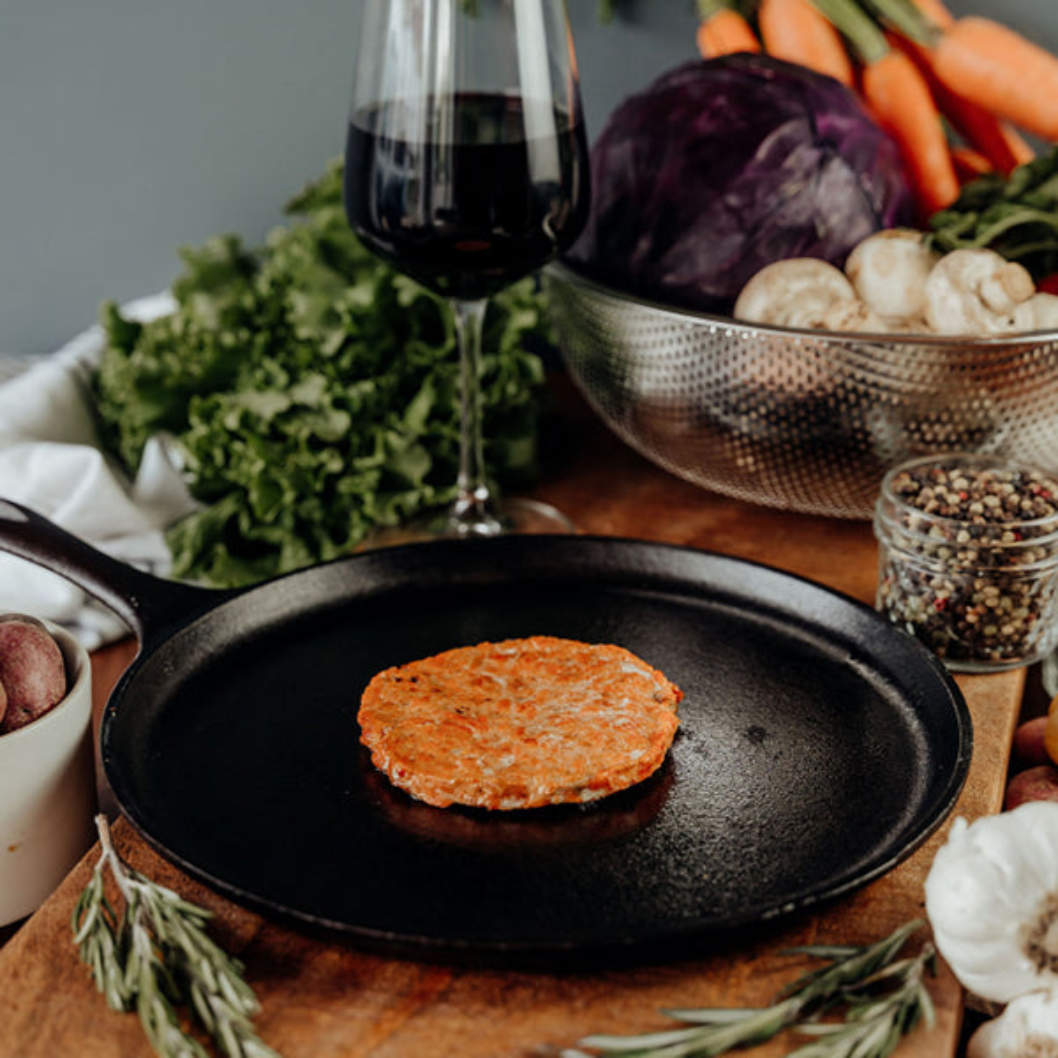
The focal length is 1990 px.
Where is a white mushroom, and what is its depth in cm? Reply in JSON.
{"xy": [794, 293], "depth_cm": 84.3}
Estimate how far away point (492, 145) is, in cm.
78.1
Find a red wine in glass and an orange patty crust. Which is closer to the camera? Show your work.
Red wine in glass: pixel (466, 193), depth: about 78.2 cm
Orange patty crust: pixel (521, 722), depth: about 70.8 cm
Compare the depths: 70.8 < 78.2
Answer: orange patty crust
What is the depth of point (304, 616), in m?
0.788
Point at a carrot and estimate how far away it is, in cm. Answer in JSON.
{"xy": [912, 126], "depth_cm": 94.4}
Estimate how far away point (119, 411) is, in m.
0.948
